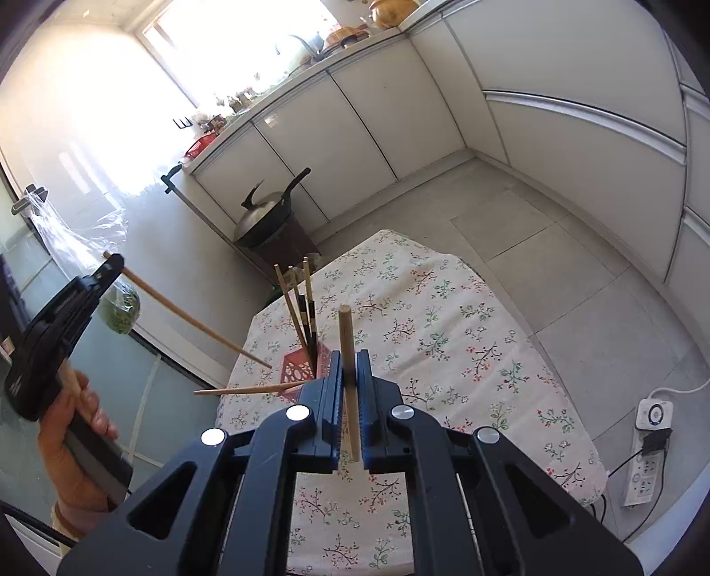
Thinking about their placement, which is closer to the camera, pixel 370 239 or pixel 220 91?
pixel 370 239

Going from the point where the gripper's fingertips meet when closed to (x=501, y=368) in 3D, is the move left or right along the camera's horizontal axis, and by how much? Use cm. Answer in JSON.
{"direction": "right", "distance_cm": 19.0}

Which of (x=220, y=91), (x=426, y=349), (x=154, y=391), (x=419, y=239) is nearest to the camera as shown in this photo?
(x=426, y=349)

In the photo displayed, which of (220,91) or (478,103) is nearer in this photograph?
(478,103)

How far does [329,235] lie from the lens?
1.418 metres

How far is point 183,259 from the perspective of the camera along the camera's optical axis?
2.836 feet

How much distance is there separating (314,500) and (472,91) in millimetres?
1215

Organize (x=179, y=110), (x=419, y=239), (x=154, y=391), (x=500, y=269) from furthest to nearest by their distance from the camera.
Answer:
(x=179, y=110)
(x=419, y=239)
(x=500, y=269)
(x=154, y=391)

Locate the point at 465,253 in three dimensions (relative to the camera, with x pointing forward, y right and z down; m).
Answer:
(0.834, 0.375, -0.131)

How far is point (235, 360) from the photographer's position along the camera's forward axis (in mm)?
894

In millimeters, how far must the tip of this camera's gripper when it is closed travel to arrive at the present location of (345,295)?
441

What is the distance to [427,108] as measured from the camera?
39.79 inches

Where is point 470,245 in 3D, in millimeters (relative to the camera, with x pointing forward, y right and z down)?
(843, 401, -159)

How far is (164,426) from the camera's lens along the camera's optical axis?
441 millimetres

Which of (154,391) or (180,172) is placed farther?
(180,172)

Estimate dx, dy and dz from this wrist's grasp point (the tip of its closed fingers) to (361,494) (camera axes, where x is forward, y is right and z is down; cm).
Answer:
(15.5, 1.4, 22.5)

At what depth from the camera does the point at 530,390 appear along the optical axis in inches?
10.15

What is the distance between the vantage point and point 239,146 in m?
1.050

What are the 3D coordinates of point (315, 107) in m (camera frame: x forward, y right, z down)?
(0.981, -0.150, -0.806)

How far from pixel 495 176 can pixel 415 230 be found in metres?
0.461

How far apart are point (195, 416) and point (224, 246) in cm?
80.4

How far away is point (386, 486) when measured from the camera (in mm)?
278

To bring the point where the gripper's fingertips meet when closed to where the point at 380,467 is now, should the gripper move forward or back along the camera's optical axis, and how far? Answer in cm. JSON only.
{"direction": "back", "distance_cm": 6.6}

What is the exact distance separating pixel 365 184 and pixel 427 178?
0.315 metres

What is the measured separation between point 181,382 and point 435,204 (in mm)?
1136

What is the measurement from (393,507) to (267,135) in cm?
131.4

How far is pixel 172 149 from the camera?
1.015 metres
